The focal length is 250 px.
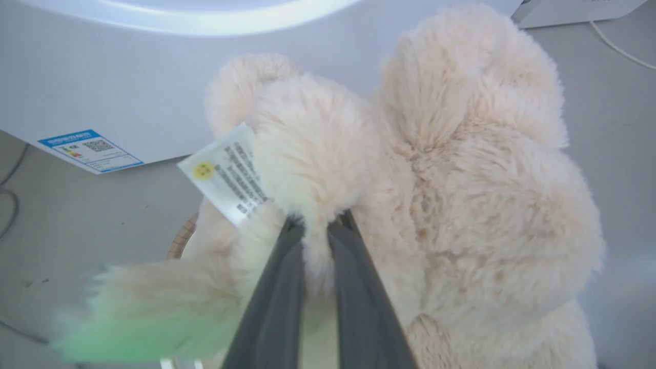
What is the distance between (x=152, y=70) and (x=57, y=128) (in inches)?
6.03

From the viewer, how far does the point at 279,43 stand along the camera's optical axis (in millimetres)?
254

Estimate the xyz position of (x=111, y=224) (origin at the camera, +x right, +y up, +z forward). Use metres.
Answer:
(-0.346, -0.074, 0.397)

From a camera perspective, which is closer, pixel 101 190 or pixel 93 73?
pixel 93 73

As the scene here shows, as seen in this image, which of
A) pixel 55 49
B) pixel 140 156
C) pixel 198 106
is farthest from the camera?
pixel 140 156

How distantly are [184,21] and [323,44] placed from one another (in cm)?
13.4

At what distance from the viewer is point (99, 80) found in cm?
23.7

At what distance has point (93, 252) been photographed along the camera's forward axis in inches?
14.99

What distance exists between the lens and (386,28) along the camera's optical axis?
27.0 centimetres

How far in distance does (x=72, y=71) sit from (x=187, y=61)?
4.02 inches

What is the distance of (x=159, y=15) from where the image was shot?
0.209 metres

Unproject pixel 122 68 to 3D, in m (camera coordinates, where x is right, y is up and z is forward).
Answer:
(-0.195, 0.106, 0.233)

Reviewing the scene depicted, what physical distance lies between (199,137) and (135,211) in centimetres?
17.3

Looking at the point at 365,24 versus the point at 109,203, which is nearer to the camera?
the point at 365,24

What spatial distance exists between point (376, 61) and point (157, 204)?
15.85 inches

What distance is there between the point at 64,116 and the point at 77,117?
11 millimetres

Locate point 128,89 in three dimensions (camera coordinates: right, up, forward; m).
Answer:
(-0.208, 0.094, 0.258)

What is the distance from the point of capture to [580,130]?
0.503 metres

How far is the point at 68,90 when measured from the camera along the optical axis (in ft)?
0.779

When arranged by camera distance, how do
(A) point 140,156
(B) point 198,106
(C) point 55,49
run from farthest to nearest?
1. (A) point 140,156
2. (B) point 198,106
3. (C) point 55,49

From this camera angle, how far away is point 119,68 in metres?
0.233

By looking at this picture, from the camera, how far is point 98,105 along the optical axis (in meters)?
0.265

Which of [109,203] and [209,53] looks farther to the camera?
[109,203]
